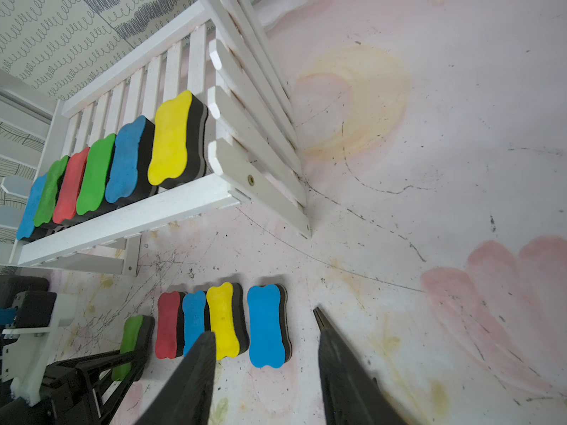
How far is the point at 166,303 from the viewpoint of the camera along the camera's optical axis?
0.30 m

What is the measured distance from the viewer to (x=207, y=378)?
0.08 meters

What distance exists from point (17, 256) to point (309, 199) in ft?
1.06

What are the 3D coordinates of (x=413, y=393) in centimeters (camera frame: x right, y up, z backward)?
(10.2, -13.4, -20.0)

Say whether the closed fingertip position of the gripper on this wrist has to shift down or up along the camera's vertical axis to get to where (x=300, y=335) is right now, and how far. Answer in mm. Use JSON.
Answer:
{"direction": "down", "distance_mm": 65}

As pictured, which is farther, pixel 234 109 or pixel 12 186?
pixel 12 186

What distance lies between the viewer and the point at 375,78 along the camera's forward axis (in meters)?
0.29

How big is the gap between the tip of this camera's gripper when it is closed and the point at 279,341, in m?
0.15

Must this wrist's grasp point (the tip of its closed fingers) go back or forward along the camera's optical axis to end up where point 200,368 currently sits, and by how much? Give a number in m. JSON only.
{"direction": "back", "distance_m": 0.020}

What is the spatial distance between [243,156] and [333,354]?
11.8 cm

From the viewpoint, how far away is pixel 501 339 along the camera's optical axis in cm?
19.0

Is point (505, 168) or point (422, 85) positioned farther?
point (422, 85)

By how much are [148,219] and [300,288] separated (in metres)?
0.16

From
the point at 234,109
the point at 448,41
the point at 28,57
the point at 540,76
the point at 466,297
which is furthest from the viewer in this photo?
the point at 28,57

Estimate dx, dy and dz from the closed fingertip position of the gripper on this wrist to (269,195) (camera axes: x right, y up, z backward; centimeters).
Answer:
(-0.4, 6.0, -7.5)

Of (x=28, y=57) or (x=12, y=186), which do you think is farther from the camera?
(x=28, y=57)

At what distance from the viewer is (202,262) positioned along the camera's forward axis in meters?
0.32

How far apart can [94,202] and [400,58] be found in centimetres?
34.6

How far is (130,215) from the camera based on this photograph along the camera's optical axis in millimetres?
177

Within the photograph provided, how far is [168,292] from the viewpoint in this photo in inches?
12.74

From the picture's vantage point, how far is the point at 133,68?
0.26 m

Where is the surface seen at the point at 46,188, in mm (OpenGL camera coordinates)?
(-250, 23, -231)

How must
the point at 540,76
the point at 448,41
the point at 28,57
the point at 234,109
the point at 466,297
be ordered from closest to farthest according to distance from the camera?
the point at 234,109 → the point at 466,297 → the point at 540,76 → the point at 448,41 → the point at 28,57

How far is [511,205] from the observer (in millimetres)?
209

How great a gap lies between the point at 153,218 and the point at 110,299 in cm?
30.1

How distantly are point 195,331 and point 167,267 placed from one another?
11.0 cm

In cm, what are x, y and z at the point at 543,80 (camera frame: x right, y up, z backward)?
(22.5, 10.8, -22.4)
